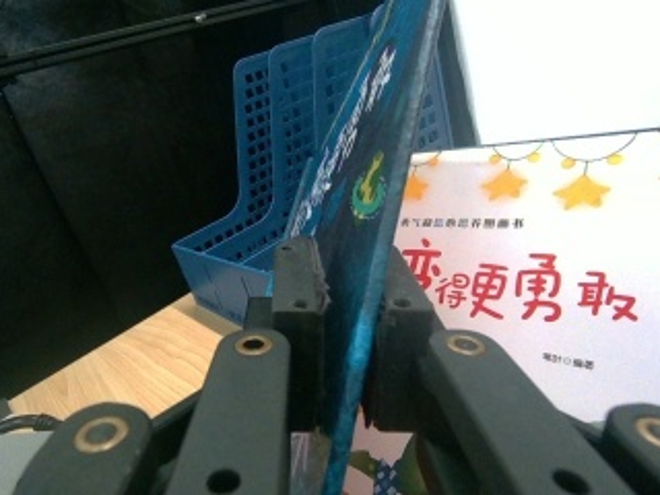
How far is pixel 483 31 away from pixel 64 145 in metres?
1.438

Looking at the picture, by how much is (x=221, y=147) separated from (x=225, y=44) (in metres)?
0.309

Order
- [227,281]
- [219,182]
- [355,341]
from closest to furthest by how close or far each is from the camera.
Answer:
[355,341] < [227,281] < [219,182]

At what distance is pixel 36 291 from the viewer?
1.099m

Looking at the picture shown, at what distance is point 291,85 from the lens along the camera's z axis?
21.48 inches

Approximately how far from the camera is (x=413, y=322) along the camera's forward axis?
0.079 m

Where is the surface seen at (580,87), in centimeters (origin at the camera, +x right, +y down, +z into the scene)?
(83.0, -53.3, 155.8)

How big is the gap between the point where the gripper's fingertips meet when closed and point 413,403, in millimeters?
40

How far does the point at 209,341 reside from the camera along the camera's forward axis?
49.8cm

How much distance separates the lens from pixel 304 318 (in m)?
0.082

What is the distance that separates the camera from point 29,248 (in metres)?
1.080

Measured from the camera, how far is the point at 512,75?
5.474 feet

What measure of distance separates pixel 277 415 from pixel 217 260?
421 millimetres

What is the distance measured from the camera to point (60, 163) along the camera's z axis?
1114 mm

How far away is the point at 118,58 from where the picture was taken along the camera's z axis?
45.69 inches

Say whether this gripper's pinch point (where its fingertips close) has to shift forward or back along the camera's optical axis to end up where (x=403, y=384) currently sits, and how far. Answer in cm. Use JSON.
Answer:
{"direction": "back", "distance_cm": 3.2}

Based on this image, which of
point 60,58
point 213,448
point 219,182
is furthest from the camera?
point 219,182

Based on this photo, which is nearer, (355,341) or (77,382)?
(355,341)

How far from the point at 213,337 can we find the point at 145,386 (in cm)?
9.0

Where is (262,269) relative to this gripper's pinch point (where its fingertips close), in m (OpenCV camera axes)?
(-0.070, 0.014, 0.349)

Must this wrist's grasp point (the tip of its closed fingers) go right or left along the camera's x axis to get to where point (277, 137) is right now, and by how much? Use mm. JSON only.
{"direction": "left", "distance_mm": 64}

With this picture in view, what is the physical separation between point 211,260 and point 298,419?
410 mm

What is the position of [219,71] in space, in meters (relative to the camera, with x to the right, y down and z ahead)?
(-0.339, -0.538, 1.340)

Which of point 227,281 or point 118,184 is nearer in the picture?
point 227,281

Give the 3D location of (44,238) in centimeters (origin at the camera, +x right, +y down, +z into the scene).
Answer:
(-74.6, -2.4, 110.5)

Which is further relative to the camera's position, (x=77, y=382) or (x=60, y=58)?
(x=60, y=58)

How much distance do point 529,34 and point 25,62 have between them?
152.3 centimetres
